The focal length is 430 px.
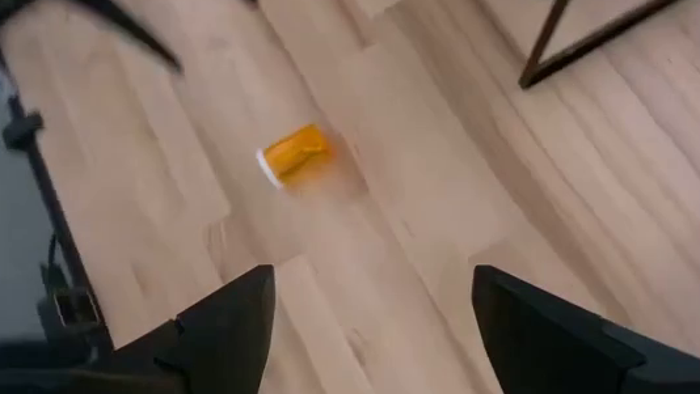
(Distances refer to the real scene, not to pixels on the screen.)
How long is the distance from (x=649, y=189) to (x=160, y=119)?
0.512 m

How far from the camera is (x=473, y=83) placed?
0.433m

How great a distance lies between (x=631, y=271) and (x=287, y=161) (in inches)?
12.85

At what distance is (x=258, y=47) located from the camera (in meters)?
0.490

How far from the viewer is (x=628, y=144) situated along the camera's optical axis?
1.293 feet

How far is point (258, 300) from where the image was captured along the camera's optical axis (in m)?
0.087

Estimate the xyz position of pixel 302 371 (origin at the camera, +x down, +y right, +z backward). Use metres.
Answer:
(0.174, -0.048, -0.418)

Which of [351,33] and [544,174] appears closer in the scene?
[544,174]

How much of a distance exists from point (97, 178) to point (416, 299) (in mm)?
400

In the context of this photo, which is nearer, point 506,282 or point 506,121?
point 506,282

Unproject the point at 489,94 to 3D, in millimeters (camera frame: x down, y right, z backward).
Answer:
(-101, 138, -427)

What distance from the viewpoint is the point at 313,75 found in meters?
0.469

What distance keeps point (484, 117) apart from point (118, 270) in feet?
1.422

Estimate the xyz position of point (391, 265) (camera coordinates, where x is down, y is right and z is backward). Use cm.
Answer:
(6.7, 4.0, -41.8)

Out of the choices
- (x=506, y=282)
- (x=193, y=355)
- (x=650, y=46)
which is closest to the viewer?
(x=193, y=355)

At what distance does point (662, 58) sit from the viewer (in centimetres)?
40.1

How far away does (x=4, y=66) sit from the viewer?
0.567 m

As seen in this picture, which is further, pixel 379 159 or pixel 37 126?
pixel 37 126

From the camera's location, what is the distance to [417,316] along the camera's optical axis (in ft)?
1.330

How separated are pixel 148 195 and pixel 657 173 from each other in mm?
518

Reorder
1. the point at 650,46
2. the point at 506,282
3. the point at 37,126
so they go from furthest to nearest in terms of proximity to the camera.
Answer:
the point at 37,126 > the point at 650,46 > the point at 506,282

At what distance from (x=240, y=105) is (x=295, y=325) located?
25.0cm

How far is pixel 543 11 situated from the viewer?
1.258ft
